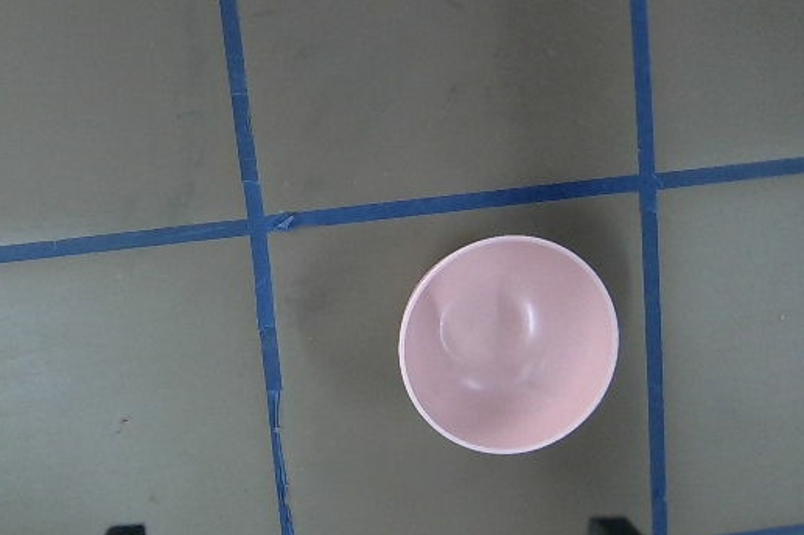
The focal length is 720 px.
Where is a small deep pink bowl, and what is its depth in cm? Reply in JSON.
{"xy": [509, 333], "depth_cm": 44.0}
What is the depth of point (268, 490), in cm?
44.6
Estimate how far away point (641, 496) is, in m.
0.458
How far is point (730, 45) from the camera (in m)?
0.422
